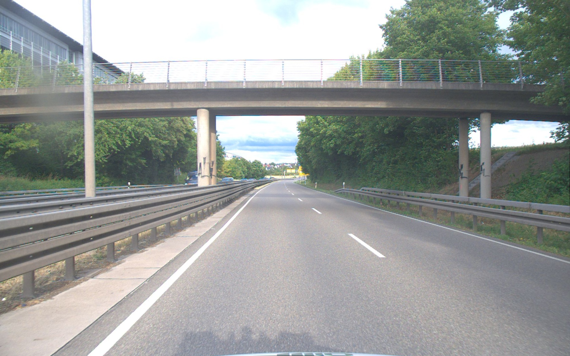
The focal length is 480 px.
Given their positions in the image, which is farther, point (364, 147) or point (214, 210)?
point (364, 147)

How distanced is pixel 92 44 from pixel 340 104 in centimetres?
1522

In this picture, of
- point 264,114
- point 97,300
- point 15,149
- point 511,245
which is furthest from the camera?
point 15,149

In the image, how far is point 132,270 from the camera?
26.0 ft

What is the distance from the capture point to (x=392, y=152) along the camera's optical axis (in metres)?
44.7

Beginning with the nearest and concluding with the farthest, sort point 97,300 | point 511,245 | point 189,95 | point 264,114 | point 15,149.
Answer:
point 97,300 < point 511,245 < point 189,95 < point 264,114 < point 15,149

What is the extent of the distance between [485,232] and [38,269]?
13.4 meters

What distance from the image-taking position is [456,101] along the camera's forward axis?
75.3 ft

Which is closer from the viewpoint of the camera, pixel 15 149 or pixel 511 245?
pixel 511 245

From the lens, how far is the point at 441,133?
106 ft

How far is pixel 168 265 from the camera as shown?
837cm

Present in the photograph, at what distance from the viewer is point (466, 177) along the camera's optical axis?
99.4ft

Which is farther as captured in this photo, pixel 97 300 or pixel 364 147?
pixel 364 147

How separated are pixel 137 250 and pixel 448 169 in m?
25.7

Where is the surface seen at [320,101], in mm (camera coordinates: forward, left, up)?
(23298, -1517, 3430)

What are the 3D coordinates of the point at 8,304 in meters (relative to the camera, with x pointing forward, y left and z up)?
(5.66, 3.32, -1.46)

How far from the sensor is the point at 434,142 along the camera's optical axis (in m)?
33.1

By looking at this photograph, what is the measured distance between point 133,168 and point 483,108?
136 ft

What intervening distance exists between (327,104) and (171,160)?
188 ft

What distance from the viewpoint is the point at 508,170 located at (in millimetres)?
26693

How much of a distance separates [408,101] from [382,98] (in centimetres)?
127

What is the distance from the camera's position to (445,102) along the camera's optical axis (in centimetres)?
2299

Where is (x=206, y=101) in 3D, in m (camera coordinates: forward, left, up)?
(23.59, 4.10, 3.43)
